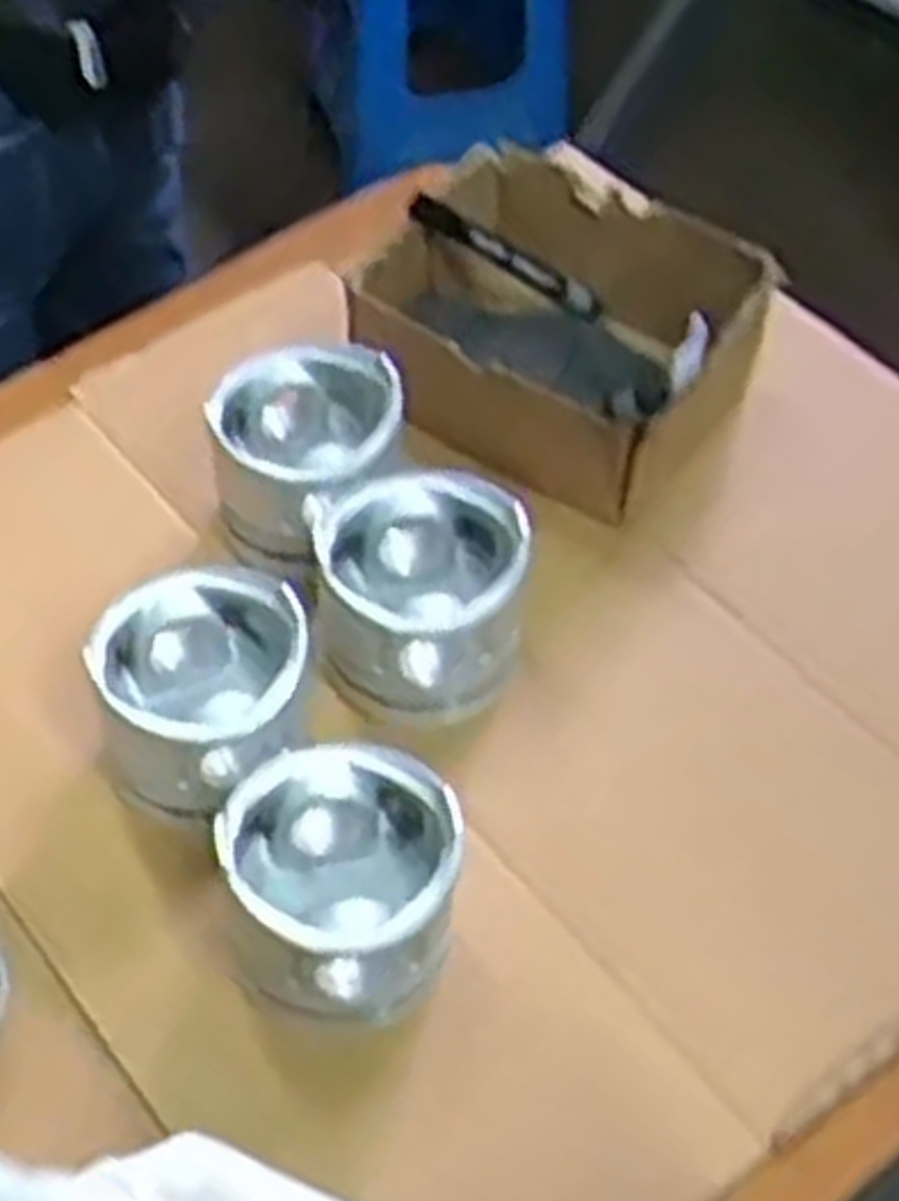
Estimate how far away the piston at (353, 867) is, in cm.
68.4
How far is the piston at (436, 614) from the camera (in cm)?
81.2
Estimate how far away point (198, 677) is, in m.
0.720
